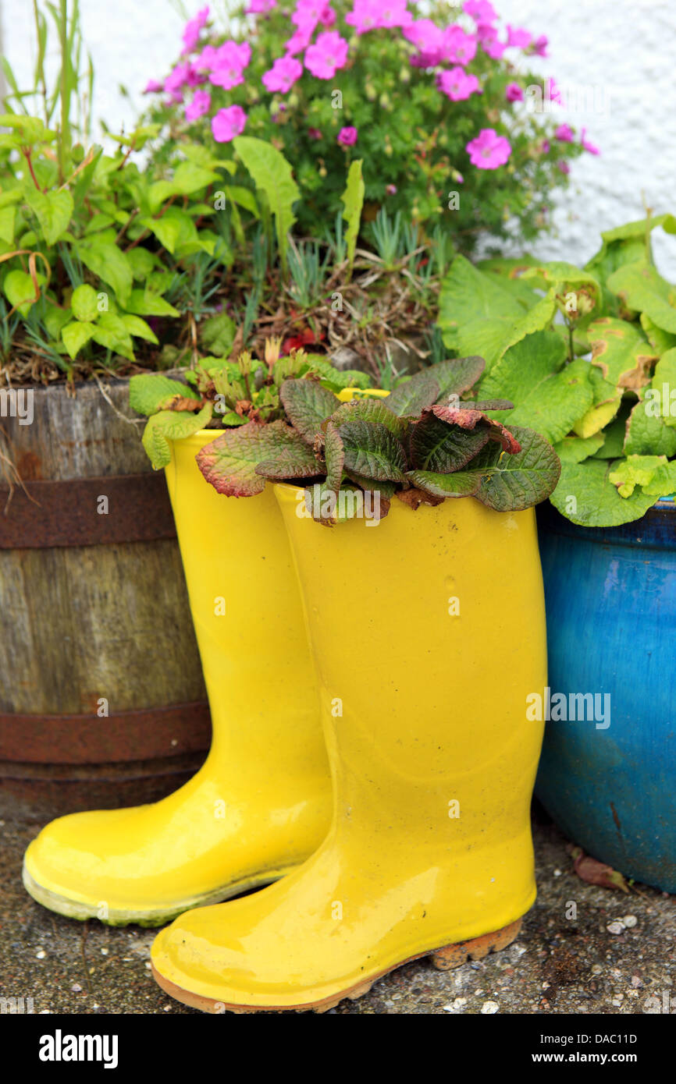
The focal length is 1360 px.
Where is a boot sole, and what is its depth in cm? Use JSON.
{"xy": [359, 990], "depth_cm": 78.7}
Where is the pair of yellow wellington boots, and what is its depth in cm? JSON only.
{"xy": [350, 787], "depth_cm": 79.9}
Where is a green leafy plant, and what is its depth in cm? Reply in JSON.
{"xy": [386, 448], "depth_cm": 74.7}
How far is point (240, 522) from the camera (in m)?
0.837
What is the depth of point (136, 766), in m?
0.978
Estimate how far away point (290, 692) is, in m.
0.872
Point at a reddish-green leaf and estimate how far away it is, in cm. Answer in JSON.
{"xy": [252, 455], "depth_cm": 77.5}
